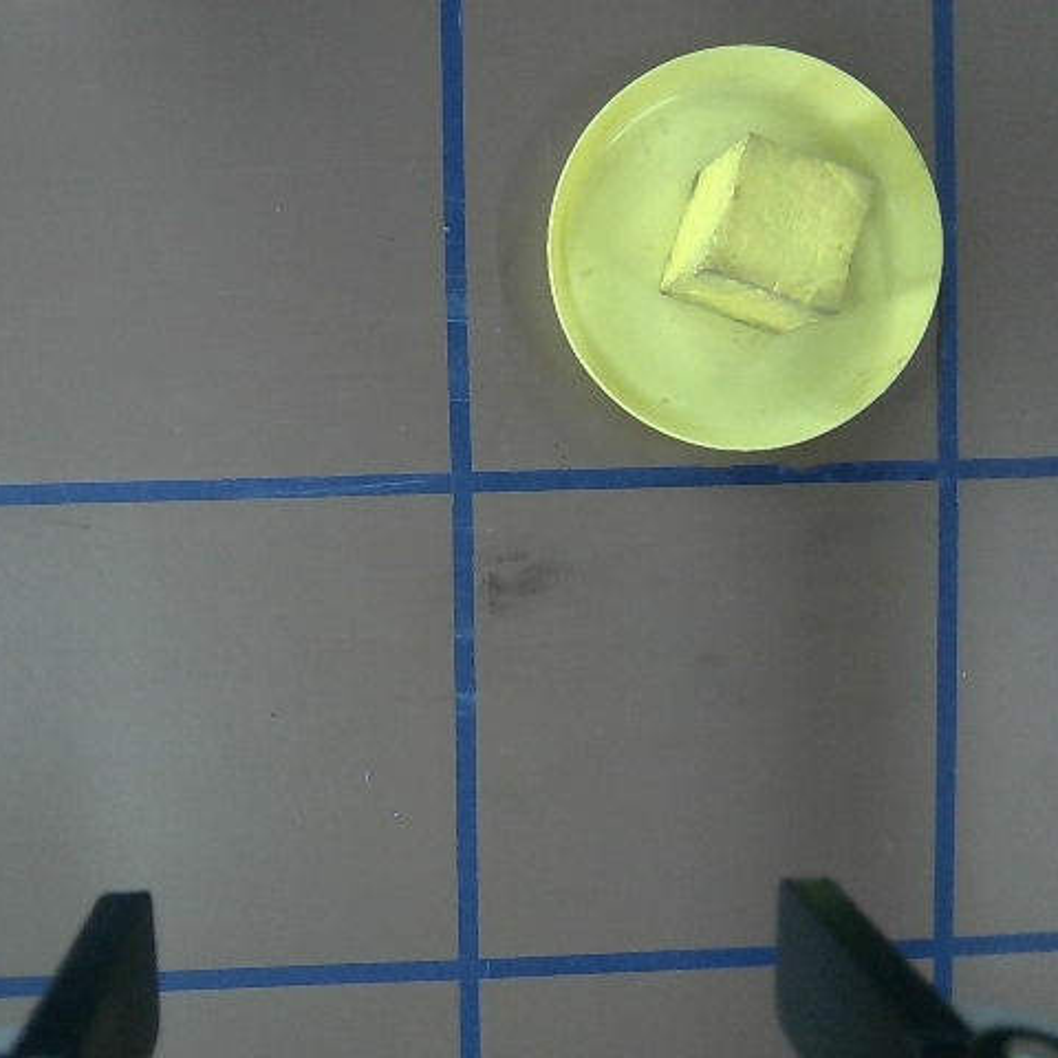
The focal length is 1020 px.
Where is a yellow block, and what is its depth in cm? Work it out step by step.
Location: (768, 230)
Endpoints: (740, 323), (796, 153)
Size in the image = √((796 − 740)² + (323 − 153)²) = 179 px
Actual size ≈ 7.7 cm
Depth = focal length × actual size / size in the image = 1020 × 7.7 / 179 = 43.9 cm
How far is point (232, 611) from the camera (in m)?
0.486
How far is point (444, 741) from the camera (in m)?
0.493
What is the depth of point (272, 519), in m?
0.484
